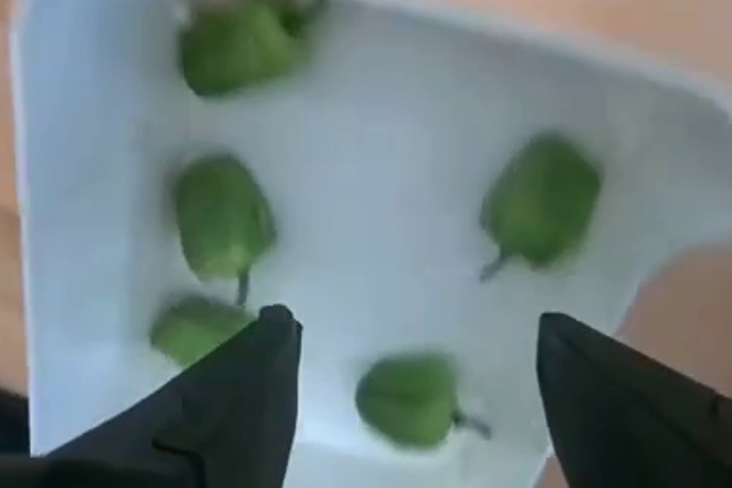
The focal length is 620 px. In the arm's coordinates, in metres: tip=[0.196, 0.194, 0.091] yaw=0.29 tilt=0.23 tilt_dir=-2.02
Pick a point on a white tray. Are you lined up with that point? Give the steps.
White tray: at (378, 139)
Going straight down, the gripper lands at: (451, 128)
Offset right in the image ≈ -0.022 m
Offset up in the image ≈ -0.005 m
Image right, in the arm's axes = (cos(yaw), sin(yaw)) = (cos(0.29), sin(0.29)) = (0.958, 0.286)
Image up, in the arm's axes = (-sin(yaw), cos(yaw)) = (-0.286, 0.958)
Move = offset right × image right + offset up × image up = -0.022 × (0.958, 0.286) + (-0.005) × (-0.286, 0.958) = (-0.020, -0.011) m
Target = tip + move = (0.196, 0.194) + (-0.020, -0.011) = (0.176, 0.183) m
Distance to move = √((-0.020)² + (-0.011)²) = 0.023 m
Lined up (within 0.02 m)? 0.023 ≥ 0.02, so no
